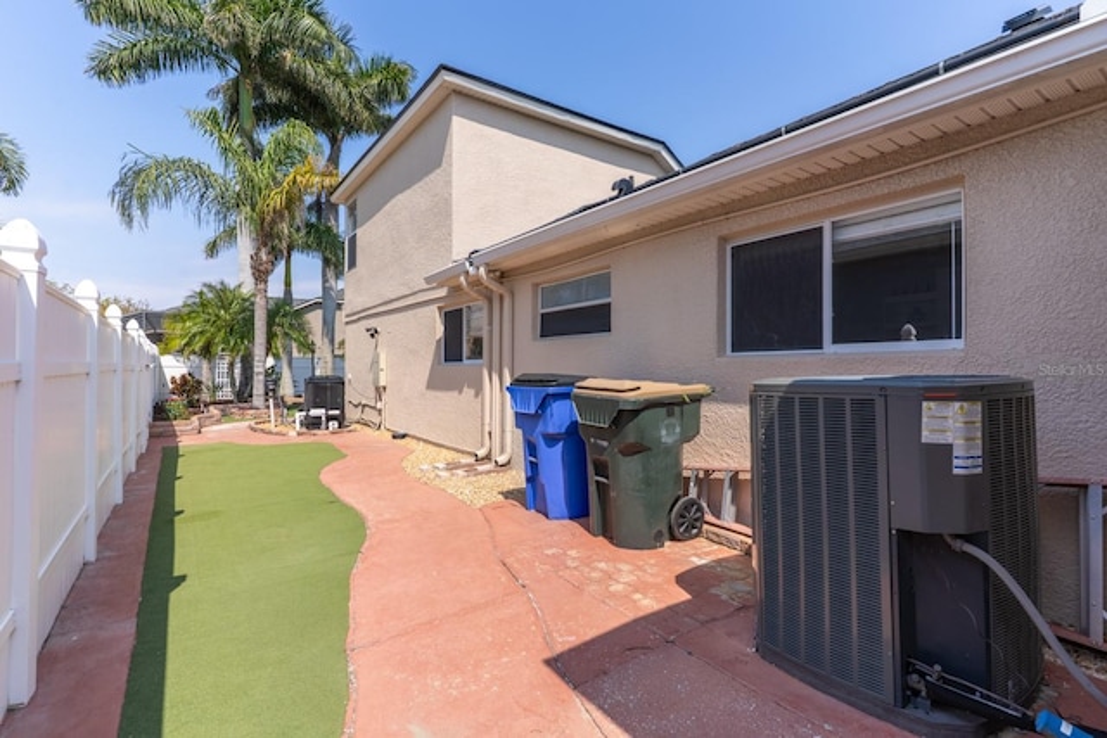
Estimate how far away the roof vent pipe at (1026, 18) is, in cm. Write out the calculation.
Edge pixels: (1000, 30), (1051, 8)
Actual size ~ 33.3 cm
Size in pixels = sqrt((1051 - 1000)**2 + (30 - 8)**2) = 56 px
Focal length ~ 530 px
Depth = focal length * actual size / size in pixels = 530 * 33.3 / 56 = 315.2 cm
